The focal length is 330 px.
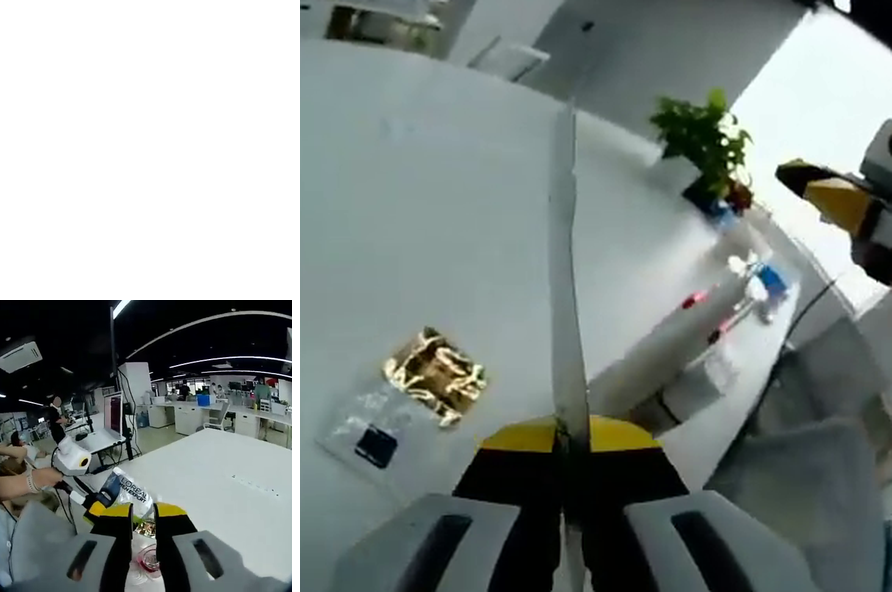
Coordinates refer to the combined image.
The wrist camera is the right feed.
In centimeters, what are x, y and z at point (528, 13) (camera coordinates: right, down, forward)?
(-46.2, -218.5, 184.1)

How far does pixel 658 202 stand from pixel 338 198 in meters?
0.747

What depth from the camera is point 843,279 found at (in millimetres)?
1802

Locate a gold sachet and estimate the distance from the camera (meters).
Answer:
[437, 371], 0.211 meters

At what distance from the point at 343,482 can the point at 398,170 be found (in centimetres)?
33.5

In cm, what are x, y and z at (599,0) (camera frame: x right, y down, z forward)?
(13.0, -264.2, 211.7)

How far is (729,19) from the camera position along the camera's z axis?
1.752m

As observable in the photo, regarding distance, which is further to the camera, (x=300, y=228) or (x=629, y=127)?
(x=629, y=127)

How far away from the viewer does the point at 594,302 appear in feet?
1.240

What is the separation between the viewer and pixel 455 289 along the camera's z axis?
27.0 centimetres

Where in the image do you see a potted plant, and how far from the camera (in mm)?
[706, 149], 896 mm

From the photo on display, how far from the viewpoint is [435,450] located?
17.5 cm

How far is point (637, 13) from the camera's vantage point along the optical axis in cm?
204.6

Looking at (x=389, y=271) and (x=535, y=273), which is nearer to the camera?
(x=389, y=271)

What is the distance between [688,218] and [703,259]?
231mm

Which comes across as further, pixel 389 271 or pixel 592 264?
pixel 592 264

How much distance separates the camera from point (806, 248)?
1.981 meters

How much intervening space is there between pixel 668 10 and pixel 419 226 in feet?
9.542

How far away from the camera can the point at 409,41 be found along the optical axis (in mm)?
2418

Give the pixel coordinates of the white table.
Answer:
(308, 201)
